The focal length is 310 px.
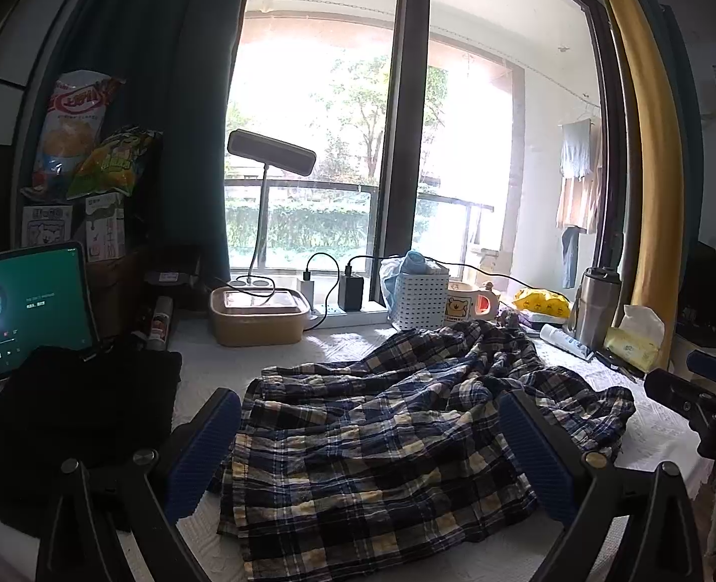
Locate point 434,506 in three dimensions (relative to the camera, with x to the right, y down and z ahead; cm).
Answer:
(5.2, 15.0, 17.2)

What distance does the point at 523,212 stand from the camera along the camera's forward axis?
83.56 inches

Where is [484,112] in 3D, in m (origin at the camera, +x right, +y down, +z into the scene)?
(0.983, -1.430, 2.004)

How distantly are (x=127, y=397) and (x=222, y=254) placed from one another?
333 mm

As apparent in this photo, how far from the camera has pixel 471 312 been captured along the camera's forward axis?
610 mm

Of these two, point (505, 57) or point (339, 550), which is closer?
point (339, 550)

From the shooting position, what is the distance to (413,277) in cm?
54.8

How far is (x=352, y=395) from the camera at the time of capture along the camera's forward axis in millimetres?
351

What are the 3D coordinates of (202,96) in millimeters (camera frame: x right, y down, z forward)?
(-263, -329, 395)

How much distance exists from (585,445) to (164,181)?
71.2cm

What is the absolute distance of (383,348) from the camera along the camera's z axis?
41.3 centimetres

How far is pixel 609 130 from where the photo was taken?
28.55 inches

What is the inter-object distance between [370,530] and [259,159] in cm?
50.2

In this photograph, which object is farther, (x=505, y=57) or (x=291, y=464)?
(x=505, y=57)

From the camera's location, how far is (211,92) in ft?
1.299

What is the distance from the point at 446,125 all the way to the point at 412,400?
2336 millimetres

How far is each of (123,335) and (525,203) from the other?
250.7 cm

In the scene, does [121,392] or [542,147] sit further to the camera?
[542,147]

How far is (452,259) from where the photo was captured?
2373mm

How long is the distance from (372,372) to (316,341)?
0.146 meters

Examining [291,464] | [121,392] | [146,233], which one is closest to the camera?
[291,464]

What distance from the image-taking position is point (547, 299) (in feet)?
1.986

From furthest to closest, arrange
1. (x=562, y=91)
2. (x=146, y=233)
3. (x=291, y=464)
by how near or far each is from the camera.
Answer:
1. (x=562, y=91)
2. (x=146, y=233)
3. (x=291, y=464)
